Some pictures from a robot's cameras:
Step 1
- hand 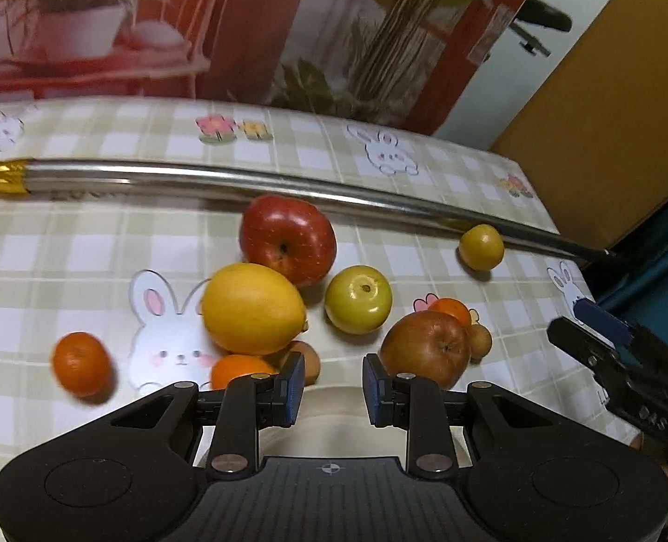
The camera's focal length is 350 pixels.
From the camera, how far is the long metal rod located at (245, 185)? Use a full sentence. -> The depth of the long metal rod located at (245, 185) is 25.9 centimeters.
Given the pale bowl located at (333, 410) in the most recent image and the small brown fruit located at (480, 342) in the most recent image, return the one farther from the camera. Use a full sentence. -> From the camera's viewpoint, the farther of the pale bowl located at (333, 410) in the most recent image and the small brown fruit located at (480, 342) in the most recent image is the small brown fruit.
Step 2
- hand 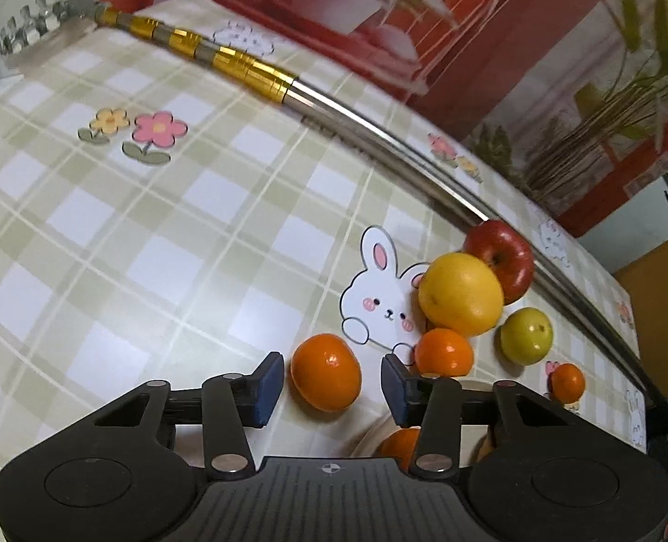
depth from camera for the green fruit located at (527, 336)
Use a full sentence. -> Along the camera's viewing axis, the green fruit located at (527, 336) is 23.5 centimeters out.
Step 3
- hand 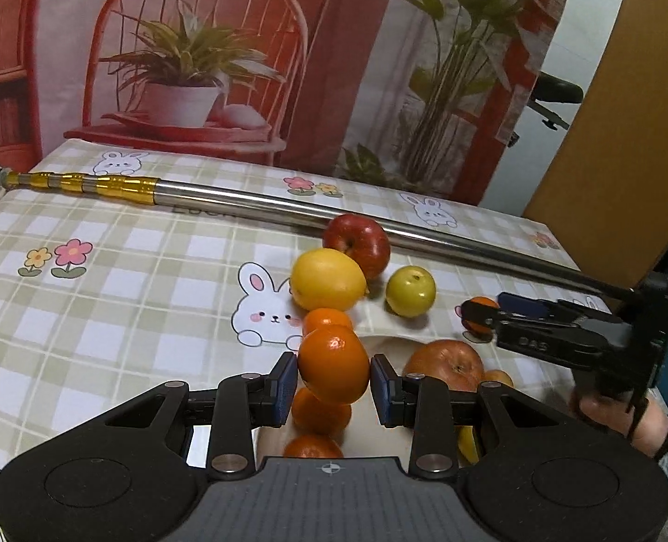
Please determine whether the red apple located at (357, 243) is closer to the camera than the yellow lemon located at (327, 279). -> no
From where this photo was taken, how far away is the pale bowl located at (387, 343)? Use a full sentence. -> The picture puts the pale bowl located at (387, 343) at a depth of 26.0 centimeters.
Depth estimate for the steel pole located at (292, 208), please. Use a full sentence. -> Looking through the camera, the steel pole located at (292, 208) is about 36.5 centimeters away.
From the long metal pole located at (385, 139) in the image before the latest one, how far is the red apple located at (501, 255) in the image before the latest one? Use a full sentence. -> Taking depth into account, the long metal pole located at (385, 139) in the image before the latest one and the red apple located at (501, 255) in the image before the latest one are 13.5 centimeters apart.
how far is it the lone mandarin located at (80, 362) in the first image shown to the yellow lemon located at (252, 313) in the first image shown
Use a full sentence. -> The distance of the lone mandarin located at (80, 362) in the first image shown from the yellow lemon located at (252, 313) in the first image shown is about 10.2 centimeters.
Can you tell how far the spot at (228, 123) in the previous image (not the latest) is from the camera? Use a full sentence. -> Along the camera's viewing axis, the spot at (228, 123) in the previous image (not the latest) is 24.2 centimeters out.
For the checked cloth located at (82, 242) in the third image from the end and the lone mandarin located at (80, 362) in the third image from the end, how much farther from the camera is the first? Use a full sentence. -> The extra depth of the checked cloth located at (82, 242) in the third image from the end over the lone mandarin located at (80, 362) in the third image from the end is 6.1 centimeters.
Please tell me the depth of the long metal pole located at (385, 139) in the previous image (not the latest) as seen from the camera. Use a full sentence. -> The long metal pole located at (385, 139) in the previous image (not the latest) is at a depth of 27.8 centimeters.
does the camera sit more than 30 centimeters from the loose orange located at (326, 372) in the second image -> no
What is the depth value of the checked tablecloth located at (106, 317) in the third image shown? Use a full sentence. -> The checked tablecloth located at (106, 317) in the third image shown lies at roughly 22.8 centimeters from the camera.
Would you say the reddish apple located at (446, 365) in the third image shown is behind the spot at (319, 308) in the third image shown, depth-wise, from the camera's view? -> no
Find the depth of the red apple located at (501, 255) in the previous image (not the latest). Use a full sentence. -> The distance between the lens and the red apple located at (501, 255) in the previous image (not the latest) is 23.9 centimeters.
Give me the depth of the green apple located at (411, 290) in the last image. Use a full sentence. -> Looking through the camera, the green apple located at (411, 290) in the last image is about 29.9 centimeters away.
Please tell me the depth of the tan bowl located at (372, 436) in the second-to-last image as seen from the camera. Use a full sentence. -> The distance from the camera to the tan bowl located at (372, 436) in the second-to-last image comes out to 15.7 centimeters.
